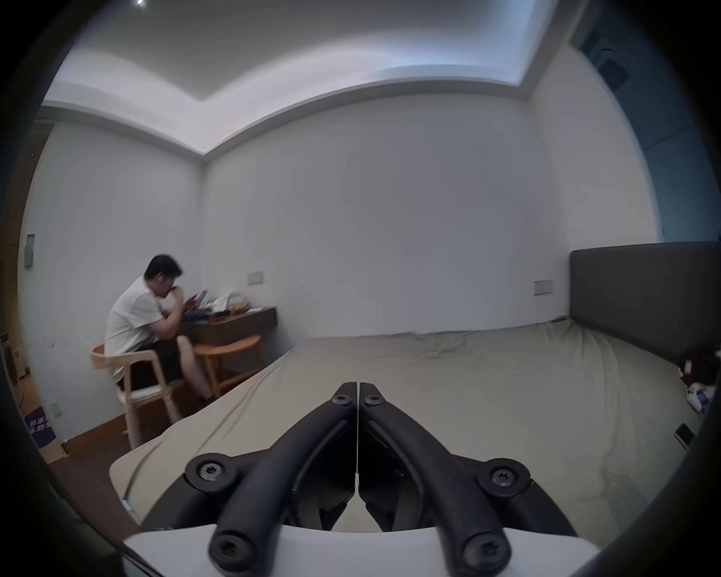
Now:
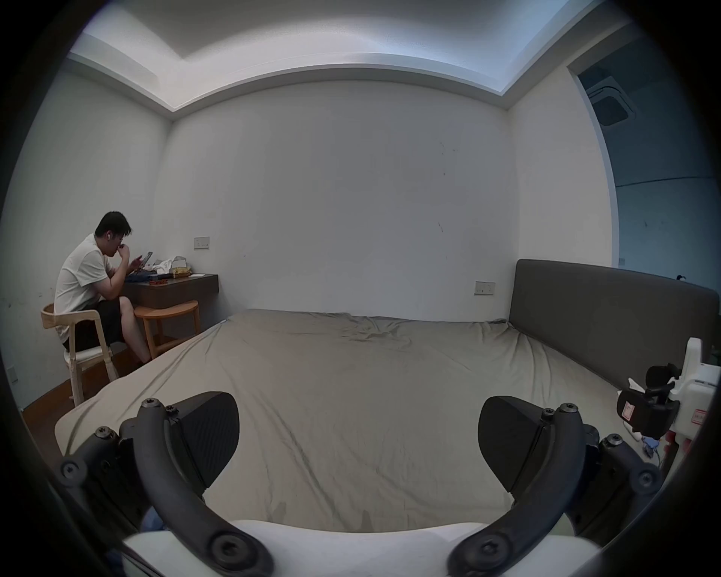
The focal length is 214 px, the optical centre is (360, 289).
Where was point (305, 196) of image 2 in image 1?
[353, 221]
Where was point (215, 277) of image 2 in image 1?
[273, 310]
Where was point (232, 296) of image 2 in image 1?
[292, 326]
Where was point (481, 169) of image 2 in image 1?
[517, 166]
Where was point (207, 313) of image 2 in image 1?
[268, 346]
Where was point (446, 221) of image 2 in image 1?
[495, 225]
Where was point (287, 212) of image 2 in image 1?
[338, 239]
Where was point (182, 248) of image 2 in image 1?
[236, 284]
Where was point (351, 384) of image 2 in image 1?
[435, 403]
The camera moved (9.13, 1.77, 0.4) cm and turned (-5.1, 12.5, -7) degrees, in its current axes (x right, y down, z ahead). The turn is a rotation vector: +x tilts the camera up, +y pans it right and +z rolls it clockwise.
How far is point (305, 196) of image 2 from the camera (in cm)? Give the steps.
In image 1: (353, 221)
Lens distortion: too large to triangulate
Estimated depth ≈ 132.4 cm
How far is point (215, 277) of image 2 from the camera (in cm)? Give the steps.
In image 1: (273, 310)
Lens distortion: too large to triangulate
Estimated depth ≈ 140.1 cm
